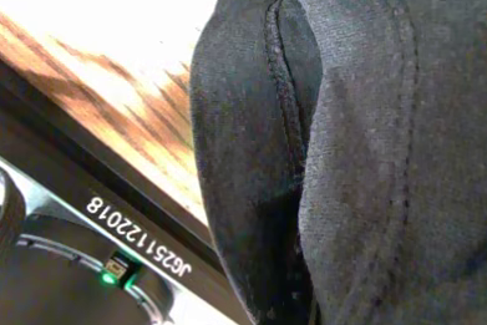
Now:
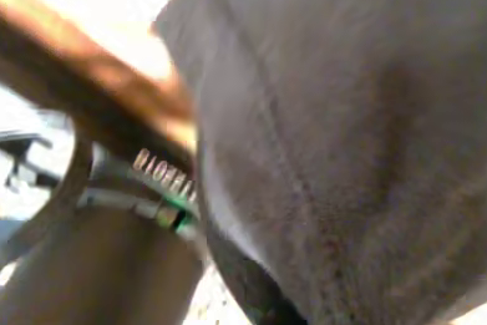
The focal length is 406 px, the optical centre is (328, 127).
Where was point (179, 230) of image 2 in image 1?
[129, 287]
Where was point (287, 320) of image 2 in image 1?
on the gripper
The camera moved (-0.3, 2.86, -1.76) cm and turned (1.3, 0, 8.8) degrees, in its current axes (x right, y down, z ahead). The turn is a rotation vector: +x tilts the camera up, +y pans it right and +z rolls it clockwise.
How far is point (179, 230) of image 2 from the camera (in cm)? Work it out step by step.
Same point in image 1: (129, 287)
Lens distortion: small
With the camera's turn undone = (129, 287) rotated by (-1.3, 0, -8.8) degrees = (155, 327)
Disparity in y = 327 - 230 = 97 px
Pixels from centre = 327 - 127 = 200 px
Depth = (focal length · move down - pixels from centre · move ahead) / disparity = (406 · 2.86 - 200 · (-1.76)) / 97 = (1161.16 - (-352)) / 97 = 1513.16 / 97 = 15.6 cm
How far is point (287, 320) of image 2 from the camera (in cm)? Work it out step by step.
Same point in image 1: it moves with the camera, so can't triangulate
Depth ≈ 6.1 cm
